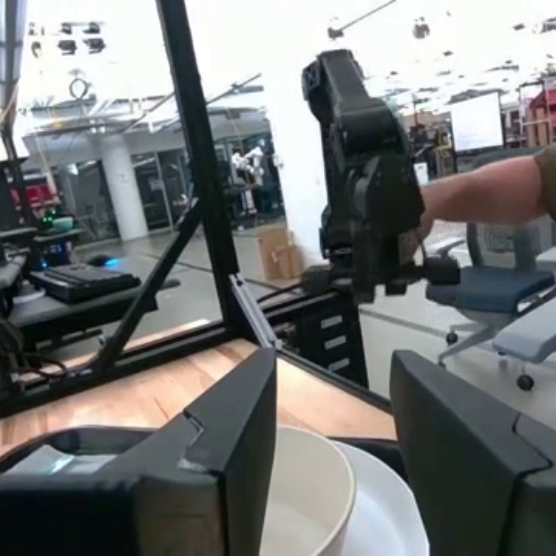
[request] Q: Based on the wrist camera image, which vertical direction must the end effector shift to point directly at the plate seen at x=385, y=532?
[reply] down
[request] Looking at the image, how far left or right of the fingertips is the plate seen at x=385, y=532?
[reply] right by 2.2 inches
[request] Along the approach vector, what's the offset from the TCP to the plate seen at x=385, y=532?
[reply] about 6.7 inches
